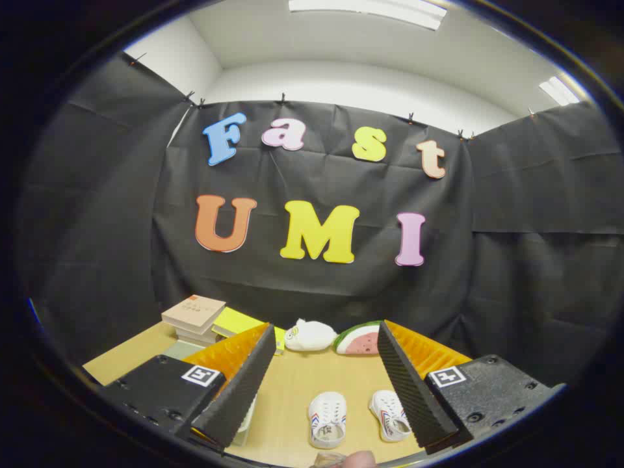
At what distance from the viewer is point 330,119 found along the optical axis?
3.396ft

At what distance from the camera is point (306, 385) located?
0.443m

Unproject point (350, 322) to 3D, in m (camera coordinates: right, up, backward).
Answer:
(0.184, -0.500, -0.940)

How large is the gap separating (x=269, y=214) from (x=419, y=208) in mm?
773

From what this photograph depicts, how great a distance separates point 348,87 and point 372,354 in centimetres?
172.4

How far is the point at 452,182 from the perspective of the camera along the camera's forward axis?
1014 mm

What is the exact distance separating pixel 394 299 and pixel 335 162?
0.867 m

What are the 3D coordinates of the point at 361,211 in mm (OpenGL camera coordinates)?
(241, 127, -1000)

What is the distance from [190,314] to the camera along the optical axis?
57.8 cm

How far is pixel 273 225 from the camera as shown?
985 mm

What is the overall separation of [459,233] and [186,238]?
4.899 feet

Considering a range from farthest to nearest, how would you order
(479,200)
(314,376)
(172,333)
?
(479,200) > (172,333) > (314,376)

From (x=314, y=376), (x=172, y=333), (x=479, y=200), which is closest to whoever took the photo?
(x=314, y=376)

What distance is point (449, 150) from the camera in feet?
3.414

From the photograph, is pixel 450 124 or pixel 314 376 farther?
pixel 450 124

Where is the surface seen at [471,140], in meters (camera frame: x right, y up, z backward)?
(1.074, 0.767, -0.978)

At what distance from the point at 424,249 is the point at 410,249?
90 millimetres

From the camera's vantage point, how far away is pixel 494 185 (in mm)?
814

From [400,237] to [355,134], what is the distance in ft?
2.279

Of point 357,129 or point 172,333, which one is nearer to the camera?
point 172,333

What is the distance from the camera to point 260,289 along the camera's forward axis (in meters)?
0.947

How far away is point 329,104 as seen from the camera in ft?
3.417

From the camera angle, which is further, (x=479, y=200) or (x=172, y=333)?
(x=479, y=200)
